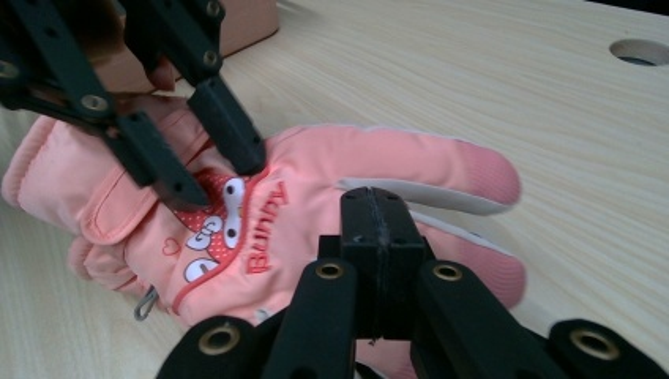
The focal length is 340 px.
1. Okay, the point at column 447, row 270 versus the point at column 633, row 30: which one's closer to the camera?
The point at column 447, row 270 is closest.
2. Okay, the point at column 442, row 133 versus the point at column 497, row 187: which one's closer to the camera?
The point at column 497, row 187 is closest.
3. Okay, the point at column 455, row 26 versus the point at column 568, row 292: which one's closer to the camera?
The point at column 568, row 292 is closest.
